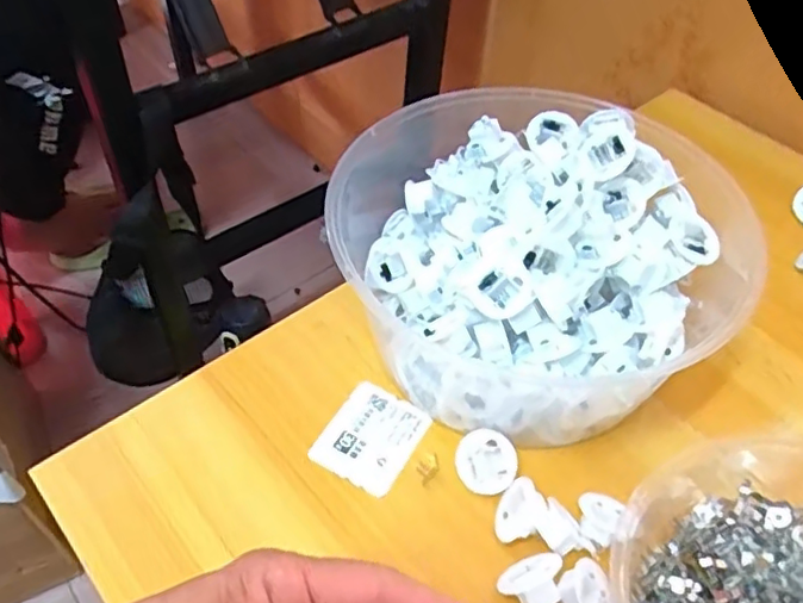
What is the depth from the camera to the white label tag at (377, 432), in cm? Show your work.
Edges: (392, 393), (339, 477)
True size across the line of sight ≈ 5.6 cm
Apparent size = √((392 − 339)² + (477 − 393)²) = 99 px
Focal length ≈ 700 px
Distance = focal length × true size / apparent size = 700 × 5.6 / 99 = 39.6 cm
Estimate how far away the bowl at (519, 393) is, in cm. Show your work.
Edges: (328, 245), (767, 245)
True size across the line of sight ≈ 26.4 cm
Apparent size = 767 − 328 = 439 px
Distance = focal length × true size / apparent size = 700 × 26.4 / 439 = 42.1 cm
